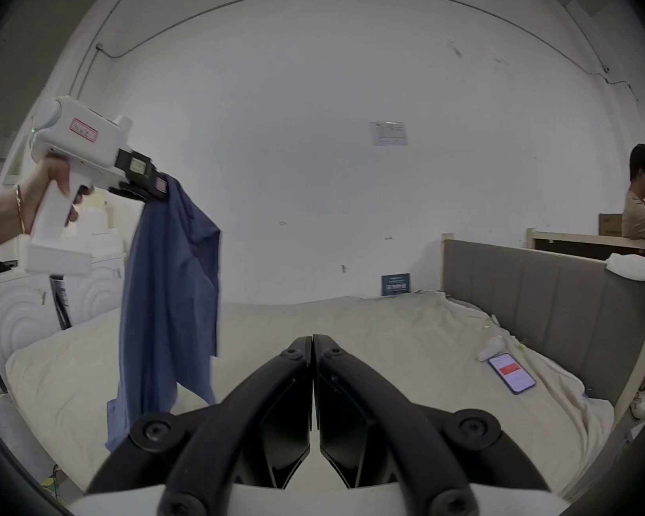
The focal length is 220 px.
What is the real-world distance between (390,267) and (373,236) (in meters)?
0.205

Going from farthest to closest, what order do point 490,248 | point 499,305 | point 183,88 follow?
point 183,88 > point 490,248 > point 499,305

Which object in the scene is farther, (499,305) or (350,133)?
(350,133)

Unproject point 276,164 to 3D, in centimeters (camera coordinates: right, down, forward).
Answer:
(-27.3, -54.6, 122.1)

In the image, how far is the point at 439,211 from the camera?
1.215 metres

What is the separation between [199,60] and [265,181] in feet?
4.277

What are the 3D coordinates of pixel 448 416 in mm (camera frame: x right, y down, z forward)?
(42, 53, 55)

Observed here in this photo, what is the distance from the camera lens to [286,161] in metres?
1.216

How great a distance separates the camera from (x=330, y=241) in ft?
4.161

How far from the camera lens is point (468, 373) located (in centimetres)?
47.7

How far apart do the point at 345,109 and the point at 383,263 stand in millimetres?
960

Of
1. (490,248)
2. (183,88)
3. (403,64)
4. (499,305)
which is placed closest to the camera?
(499,305)

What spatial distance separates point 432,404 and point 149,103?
2472 millimetres

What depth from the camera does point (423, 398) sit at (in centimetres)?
43.8

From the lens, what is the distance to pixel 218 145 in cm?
121.5

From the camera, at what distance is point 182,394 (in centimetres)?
45.6

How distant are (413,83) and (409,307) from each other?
140.1 centimetres

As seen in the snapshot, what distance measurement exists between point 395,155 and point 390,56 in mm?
797

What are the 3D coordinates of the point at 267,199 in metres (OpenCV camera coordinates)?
(-0.322, -0.340, 1.251)

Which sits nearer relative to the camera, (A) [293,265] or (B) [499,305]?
(B) [499,305]

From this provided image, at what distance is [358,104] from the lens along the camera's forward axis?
114.6 cm

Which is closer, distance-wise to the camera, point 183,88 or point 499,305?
point 499,305

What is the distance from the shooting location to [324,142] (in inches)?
46.90
